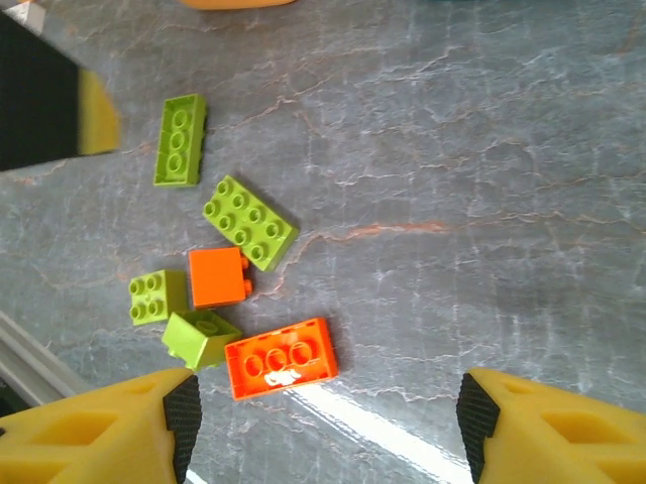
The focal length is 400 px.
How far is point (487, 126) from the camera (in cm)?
19.5
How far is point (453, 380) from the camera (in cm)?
18.6
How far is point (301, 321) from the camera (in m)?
0.226
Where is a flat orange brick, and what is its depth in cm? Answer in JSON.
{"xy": [282, 359], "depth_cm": 21.9}
